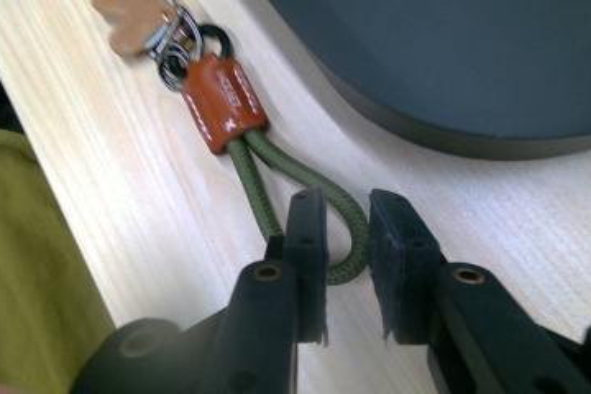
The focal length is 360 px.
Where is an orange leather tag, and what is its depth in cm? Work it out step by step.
Location: (224, 105)
Opposite edges: (193, 114), (250, 85)
Size in the image = sqrt((250 - 193)^2 + (114 - 85)^2) = 64 px
Actual size: about 2.5 cm
Depth = focal length * actual size / size in the image = 360 * 2.5 / 64 = 14.1 cm
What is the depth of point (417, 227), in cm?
8.1
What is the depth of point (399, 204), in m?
0.092
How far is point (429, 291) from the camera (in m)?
0.074
